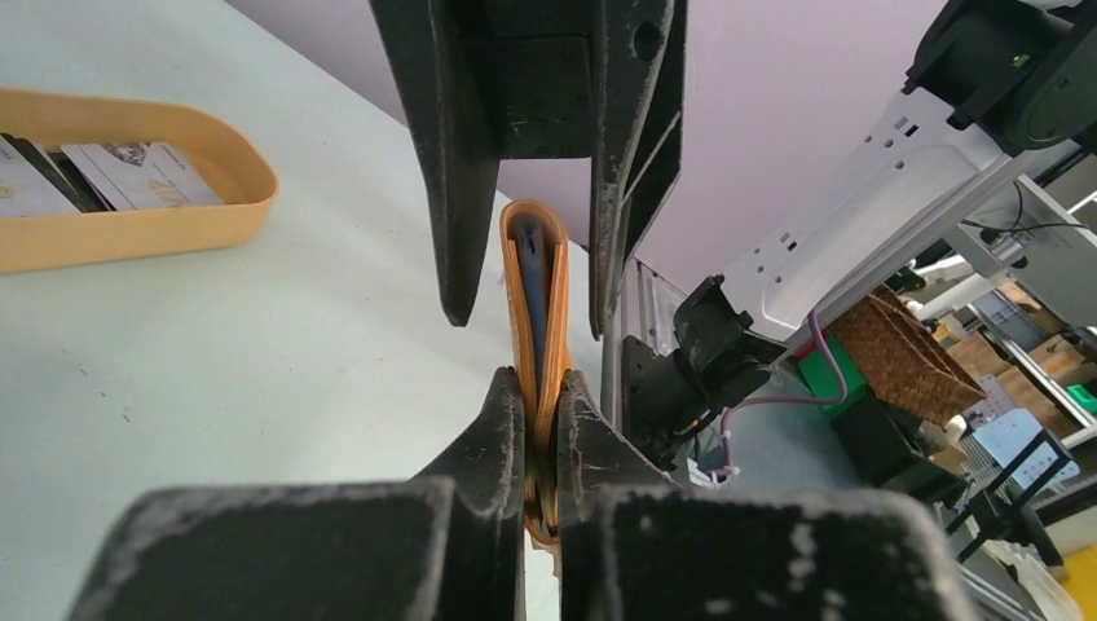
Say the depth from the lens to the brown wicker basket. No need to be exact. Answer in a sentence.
I'd say 30 inches.

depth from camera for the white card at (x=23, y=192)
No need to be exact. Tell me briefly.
Close to 12 inches.

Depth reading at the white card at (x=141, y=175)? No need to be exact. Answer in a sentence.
It's 14 inches away.

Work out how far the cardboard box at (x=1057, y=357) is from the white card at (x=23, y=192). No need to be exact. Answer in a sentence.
It comes to 163 inches.

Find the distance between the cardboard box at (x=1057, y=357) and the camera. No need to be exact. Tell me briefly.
120 inches, roughly.

